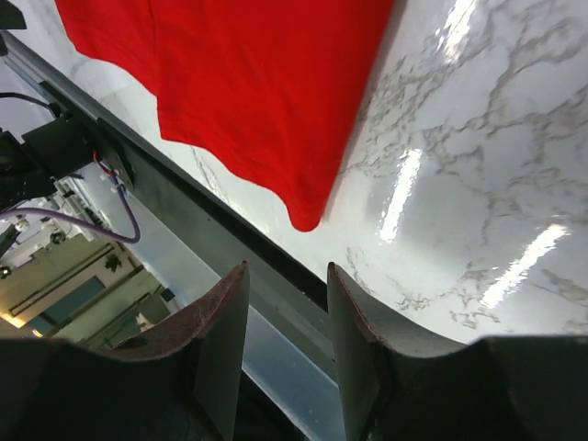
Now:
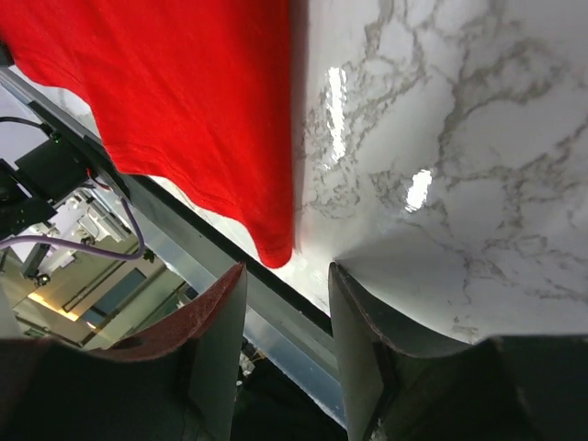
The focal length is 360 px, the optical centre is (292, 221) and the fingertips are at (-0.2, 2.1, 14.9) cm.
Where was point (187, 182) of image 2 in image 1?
[232, 150]
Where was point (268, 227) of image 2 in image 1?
[314, 186]
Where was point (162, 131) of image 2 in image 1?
[218, 102]
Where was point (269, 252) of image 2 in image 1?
[304, 213]
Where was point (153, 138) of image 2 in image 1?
[207, 108]
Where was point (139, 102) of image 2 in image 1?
[209, 73]
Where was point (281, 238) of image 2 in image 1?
[320, 199]
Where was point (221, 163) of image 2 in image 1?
[281, 127]
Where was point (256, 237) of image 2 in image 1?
[297, 198]
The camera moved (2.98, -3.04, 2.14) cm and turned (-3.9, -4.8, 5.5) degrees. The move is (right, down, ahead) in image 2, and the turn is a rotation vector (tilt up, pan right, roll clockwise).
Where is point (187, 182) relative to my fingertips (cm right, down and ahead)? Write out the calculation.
In image 1: (232, 150)
Lens distortion: small
Without the rotation = (232, 150) rotated by (3.9, 4.8, -5.5) degrees = (254, 130)
Disparity in x = 254 - 187 = 67 px
Pixels from centre = 254 - 292 = -38 px
Depth = (focal length × move right - pixels from centre × move ahead) / disparity = (360 × 2.98 - (-38) × 2.14) / 67 = (1072.8 - (-81.32)) / 67 = 1154.12 / 67 = 17.2 cm
Right of the camera = (x - centre x) × depth / focal length = (187 - 292) × 17.2 / 360 = -5.0 cm
Down from the camera = (y - centre y) × depth / focal length = (182 - 221) × 17.2 / 360 = -1.9 cm
Offset = (right, down, depth) - fingertips = (-5.0, -1.9, 17.2) - (-0.2, 2.1, 14.9) = (-4.8, -4.0, 2.3) cm
Would the fingertips close on that exact spot? no
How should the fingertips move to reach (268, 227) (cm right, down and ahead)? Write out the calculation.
In image 1: (314, 186)
Lens distortion: small
Without the rotation = (314, 186) rotated by (3.9, 4.8, -5.5) degrees = (340, 157)
Disparity in x = 340 - 268 = 72 px
Pixels from centre = 340 - 292 = 48 px
Depth = (focal length × move right - pixels from centre × move ahead) / disparity = (360 × 2.98 - 48 × 2.14) / 72 = (1072.8 - 102.72) / 72 = 970.08 / 72 = 13.5 cm
Right of the camera = (x - centre x) × depth / focal length = (268 - 292) × 13.5 / 360 = -0.9 cm
Down from the camera = (y - centre y) × depth / focal length = (227 - 221) × 13.5 / 360 = 0.2 cm
Offset = (right, down, depth) - fingertips = (-0.9, 0.2, 13.5) - (-0.2, 2.1, 14.9) = (-0.7, -1.9, -1.4) cm
Would the fingertips close on that exact spot? no
